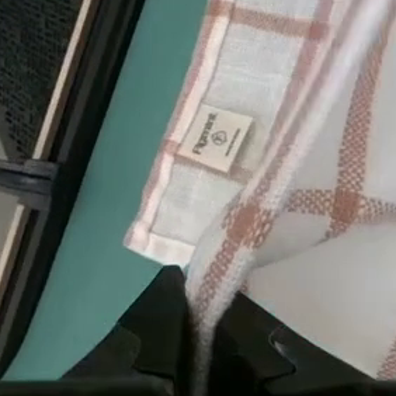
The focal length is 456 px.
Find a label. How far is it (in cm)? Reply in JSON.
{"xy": [222, 139], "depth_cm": 20.7}
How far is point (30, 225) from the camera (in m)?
0.25
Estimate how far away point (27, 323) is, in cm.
27.2
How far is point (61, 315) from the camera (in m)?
0.26
